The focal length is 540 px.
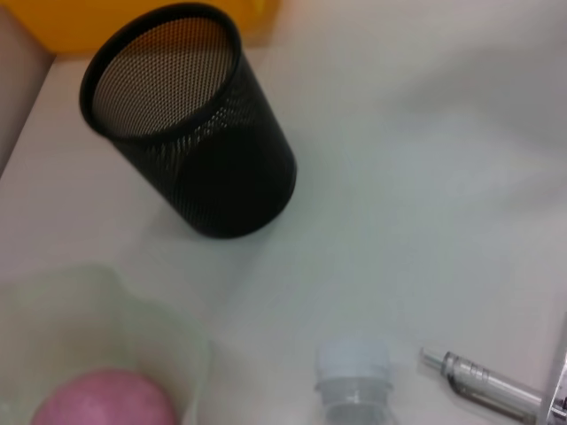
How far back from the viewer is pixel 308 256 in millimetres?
298

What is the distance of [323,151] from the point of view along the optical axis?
1.079 ft

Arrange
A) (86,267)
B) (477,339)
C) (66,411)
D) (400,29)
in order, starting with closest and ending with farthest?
(66,411), (477,339), (86,267), (400,29)

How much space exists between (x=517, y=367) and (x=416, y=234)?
80 millimetres

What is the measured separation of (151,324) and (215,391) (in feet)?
0.17

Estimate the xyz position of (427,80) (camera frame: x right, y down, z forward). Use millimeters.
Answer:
(91, -82, 330)

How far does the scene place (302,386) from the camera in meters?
0.27

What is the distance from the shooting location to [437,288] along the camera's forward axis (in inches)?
10.54

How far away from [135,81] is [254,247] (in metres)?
0.11

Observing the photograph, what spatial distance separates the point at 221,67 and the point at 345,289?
0.455ft

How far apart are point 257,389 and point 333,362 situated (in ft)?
0.17

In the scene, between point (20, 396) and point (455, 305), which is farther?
point (20, 396)

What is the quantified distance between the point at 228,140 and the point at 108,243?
13.8 centimetres

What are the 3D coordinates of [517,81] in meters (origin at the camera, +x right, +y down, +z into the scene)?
(0.137, -0.076, 0.310)

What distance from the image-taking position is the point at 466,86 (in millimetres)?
319

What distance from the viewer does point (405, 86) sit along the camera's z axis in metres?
0.33

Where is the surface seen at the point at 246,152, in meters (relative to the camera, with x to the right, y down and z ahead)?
(-0.015, -0.031, 0.267)

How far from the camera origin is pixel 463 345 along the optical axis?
251 mm

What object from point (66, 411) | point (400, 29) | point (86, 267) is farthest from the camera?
point (400, 29)

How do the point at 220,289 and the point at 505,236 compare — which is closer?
the point at 505,236

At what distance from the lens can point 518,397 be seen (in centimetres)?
23.1

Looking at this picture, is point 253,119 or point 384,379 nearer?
point 384,379

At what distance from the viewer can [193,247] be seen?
1.068 feet
